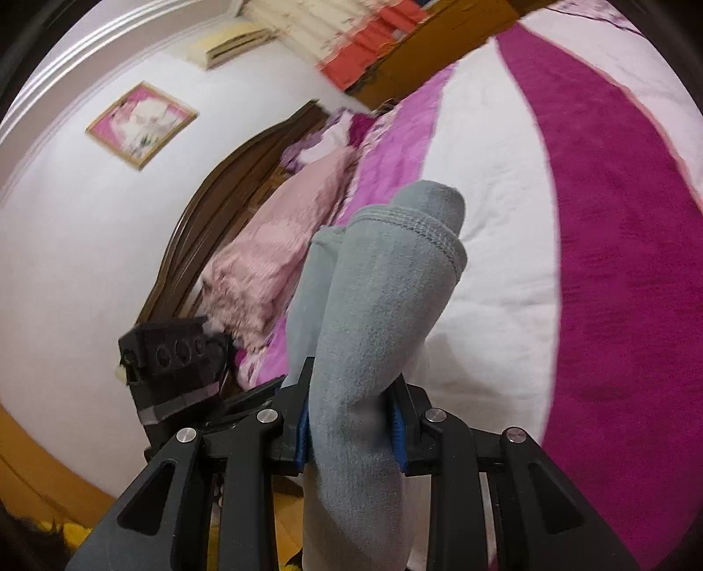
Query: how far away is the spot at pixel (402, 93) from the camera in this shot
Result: Approx. 1.838 m.
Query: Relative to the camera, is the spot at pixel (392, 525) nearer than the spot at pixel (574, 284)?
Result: Yes.
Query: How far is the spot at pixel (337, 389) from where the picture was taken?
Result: Approx. 0.082 m.
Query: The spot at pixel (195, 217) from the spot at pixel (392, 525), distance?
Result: Approx. 1.543 m.
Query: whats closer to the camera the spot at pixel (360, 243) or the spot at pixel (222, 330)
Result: The spot at pixel (360, 243).
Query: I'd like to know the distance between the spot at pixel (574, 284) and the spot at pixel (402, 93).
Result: Approx. 2.432 m.
